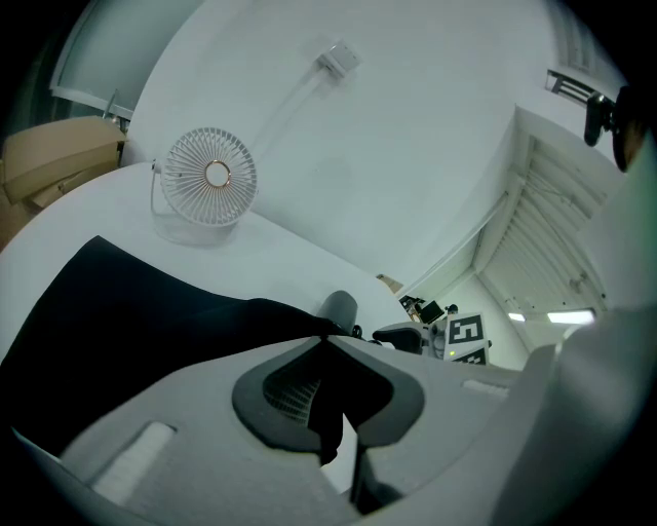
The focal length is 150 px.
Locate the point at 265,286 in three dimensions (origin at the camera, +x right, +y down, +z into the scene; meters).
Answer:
(-0.112, 0.051, 0.276)

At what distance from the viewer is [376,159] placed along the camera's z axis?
1.638ft

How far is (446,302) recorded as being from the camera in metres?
3.043

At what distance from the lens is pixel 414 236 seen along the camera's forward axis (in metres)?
0.934

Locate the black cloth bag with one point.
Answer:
[123,308]

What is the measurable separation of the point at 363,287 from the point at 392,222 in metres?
0.396

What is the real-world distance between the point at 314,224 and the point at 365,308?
0.371m

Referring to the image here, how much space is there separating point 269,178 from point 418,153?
0.603 metres

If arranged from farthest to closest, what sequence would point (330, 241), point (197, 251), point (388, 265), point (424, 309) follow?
point (424, 309) → point (388, 265) → point (330, 241) → point (197, 251)

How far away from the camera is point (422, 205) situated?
29.81 inches

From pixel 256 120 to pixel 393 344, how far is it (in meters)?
0.626

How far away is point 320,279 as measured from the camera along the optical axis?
1.393ft

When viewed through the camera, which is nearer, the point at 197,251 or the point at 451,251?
the point at 197,251

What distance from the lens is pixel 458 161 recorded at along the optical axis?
60.6 cm

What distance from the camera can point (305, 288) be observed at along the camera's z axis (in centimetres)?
35.3

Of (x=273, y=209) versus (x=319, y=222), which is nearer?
(x=273, y=209)

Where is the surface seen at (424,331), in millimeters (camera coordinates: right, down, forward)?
(183, 134, 244)

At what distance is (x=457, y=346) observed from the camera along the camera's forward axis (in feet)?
0.516
